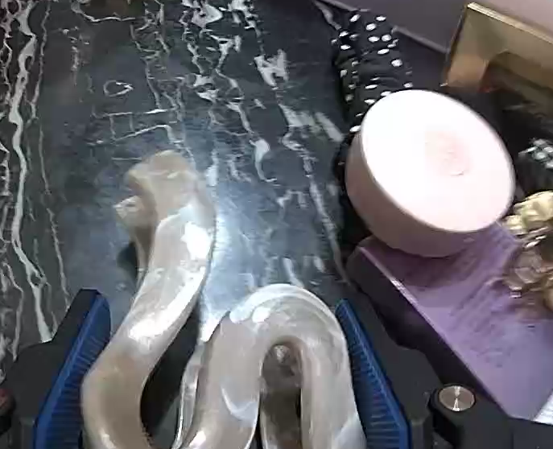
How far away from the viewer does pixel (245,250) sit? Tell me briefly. Close to 15.3 centimeters.
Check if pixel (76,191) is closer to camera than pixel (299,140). Yes
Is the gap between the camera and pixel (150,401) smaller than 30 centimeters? Yes
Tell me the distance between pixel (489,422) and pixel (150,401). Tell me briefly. Close to 8.6 centimeters.
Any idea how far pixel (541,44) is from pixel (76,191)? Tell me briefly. 18.2 centimeters or so.
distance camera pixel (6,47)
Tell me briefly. Looks like 18.5 centimeters.
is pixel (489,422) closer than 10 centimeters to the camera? Yes
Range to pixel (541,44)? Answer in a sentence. The camera is 16.5 centimeters from pixel (541,44).
